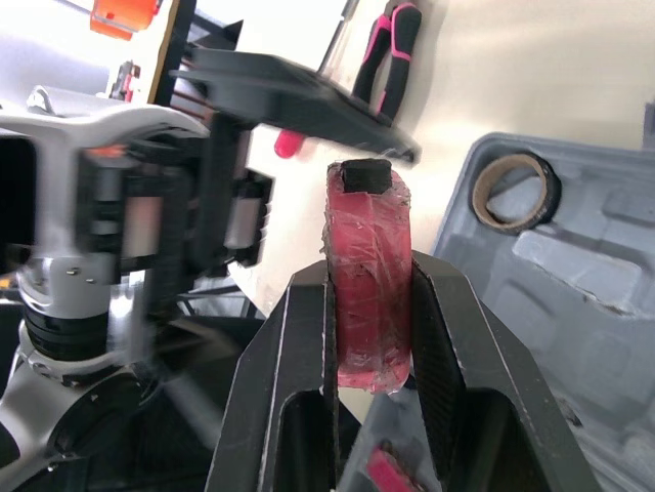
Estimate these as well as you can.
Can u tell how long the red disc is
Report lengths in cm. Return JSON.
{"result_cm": 5.1}
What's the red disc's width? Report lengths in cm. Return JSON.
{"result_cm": 1.7}
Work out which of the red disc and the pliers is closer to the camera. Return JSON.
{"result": "red disc"}
